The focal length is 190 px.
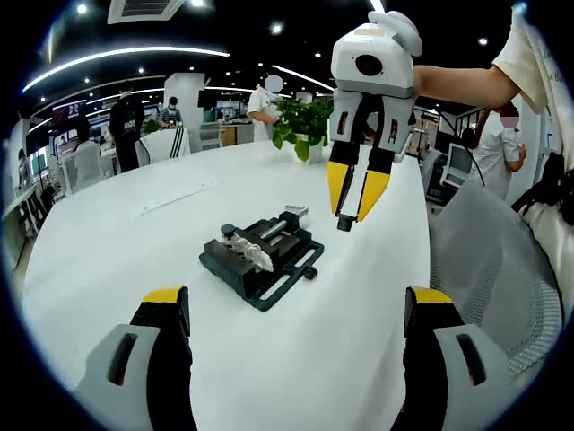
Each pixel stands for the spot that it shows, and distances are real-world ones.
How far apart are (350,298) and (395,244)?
0.168 metres

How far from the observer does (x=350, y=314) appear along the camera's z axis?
19.3cm

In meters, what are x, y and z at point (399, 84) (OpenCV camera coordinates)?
(0.092, -0.109, 0.121)

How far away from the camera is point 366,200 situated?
0.156 meters

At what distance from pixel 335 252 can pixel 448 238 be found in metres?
0.244

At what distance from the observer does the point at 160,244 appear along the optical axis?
274 millimetres

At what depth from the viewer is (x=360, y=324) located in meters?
0.179

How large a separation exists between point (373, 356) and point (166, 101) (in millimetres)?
5743

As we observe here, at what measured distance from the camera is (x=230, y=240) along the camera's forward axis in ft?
0.766

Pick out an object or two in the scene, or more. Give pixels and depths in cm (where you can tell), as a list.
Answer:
- vise (261, 261): 21.6 cm
- grey mesh chair (484, 261)
- potted plant (305, 121): 73.1 cm

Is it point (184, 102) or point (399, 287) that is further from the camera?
point (184, 102)

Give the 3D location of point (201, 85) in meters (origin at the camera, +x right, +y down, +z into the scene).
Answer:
(-2.625, -3.472, 4.052)

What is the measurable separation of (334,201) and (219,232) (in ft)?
0.792

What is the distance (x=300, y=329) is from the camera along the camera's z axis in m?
0.175

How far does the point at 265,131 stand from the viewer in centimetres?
170.6

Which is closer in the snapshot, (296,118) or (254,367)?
(254,367)

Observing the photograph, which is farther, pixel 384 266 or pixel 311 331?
pixel 384 266

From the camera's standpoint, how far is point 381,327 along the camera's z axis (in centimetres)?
17.3
